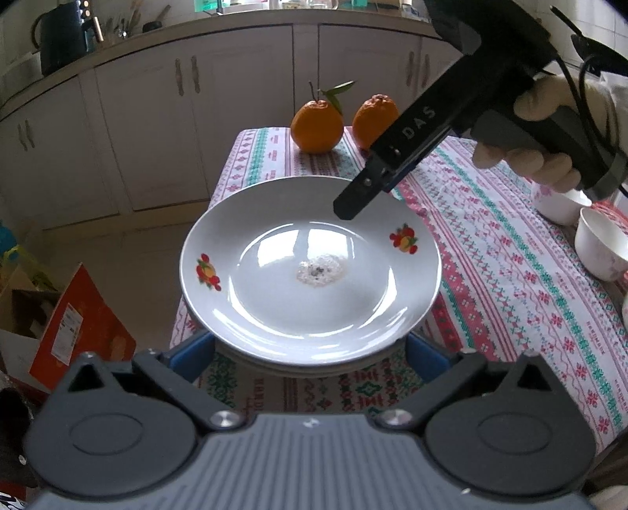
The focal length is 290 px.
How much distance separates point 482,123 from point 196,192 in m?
1.155

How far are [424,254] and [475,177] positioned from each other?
0.294 meters

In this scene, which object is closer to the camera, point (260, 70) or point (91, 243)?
point (260, 70)

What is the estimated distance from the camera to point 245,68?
2.667ft

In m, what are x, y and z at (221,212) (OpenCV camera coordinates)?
(-0.069, -0.039, 0.216)

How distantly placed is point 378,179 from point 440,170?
301 millimetres

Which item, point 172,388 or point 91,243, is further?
point 91,243

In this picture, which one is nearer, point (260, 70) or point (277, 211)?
point (277, 211)

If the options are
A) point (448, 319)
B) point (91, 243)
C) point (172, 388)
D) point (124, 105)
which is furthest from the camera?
point (91, 243)

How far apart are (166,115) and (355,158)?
33.39 inches

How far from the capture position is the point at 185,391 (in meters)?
0.069

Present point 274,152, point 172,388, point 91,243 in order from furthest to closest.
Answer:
1. point 91,243
2. point 274,152
3. point 172,388

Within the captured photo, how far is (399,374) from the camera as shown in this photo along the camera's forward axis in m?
0.174

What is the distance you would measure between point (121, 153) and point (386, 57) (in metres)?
1.072

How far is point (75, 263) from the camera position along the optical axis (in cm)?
103.9

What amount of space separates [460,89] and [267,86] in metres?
0.954

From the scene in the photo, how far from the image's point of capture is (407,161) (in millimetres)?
139

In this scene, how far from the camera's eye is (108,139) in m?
0.871

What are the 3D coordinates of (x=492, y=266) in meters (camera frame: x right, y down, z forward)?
(0.179, 0.002, 0.248)

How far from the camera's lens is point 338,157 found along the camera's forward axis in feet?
1.332

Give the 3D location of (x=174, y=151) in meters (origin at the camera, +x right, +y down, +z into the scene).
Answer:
(-0.523, -0.433, 0.979)

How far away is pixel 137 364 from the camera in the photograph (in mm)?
79

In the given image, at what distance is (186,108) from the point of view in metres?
0.872
